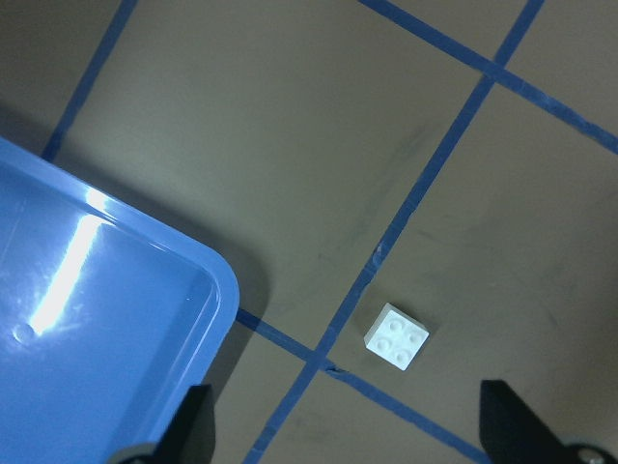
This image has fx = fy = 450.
Where along the depth axis is the spot at (482, 353), counting from the camera? Round it.
Answer: ~33 centimetres
I want to know how far the spot at (101, 132) is from the camera. Round it.
Answer: ~32 centimetres
How far does the camera sit from the spot at (251, 373)? Round it.
Answer: ~33 centimetres
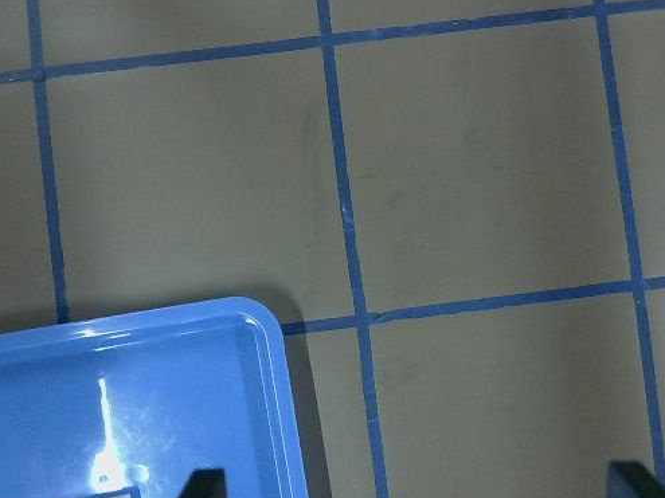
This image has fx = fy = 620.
Where along the depth axis is the spot at (344, 473), counting from the camera? Round it.
Answer: ~52 centimetres
I want to know how far the spot at (292, 459) is from the camera. Round it.
Answer: ~49 centimetres
How far does the camera sit from the spot at (421, 486)? Round it.
Answer: ~52 centimetres
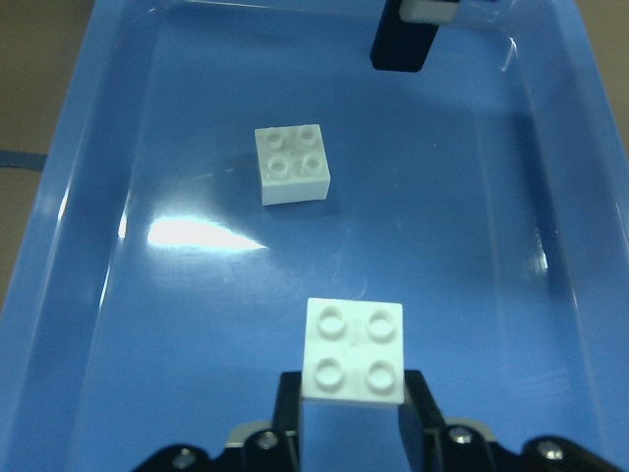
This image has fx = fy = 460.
Where along the depth axis is the spot at (128, 166), counting from the camera? Round it.
Answer: ~22 centimetres
I want to know how far the spot at (211, 156) is from the camera. Round it.
Answer: ~23 centimetres
How far does the camera sit from the spot at (126, 66)? Round it.
Answer: ~23 centimetres
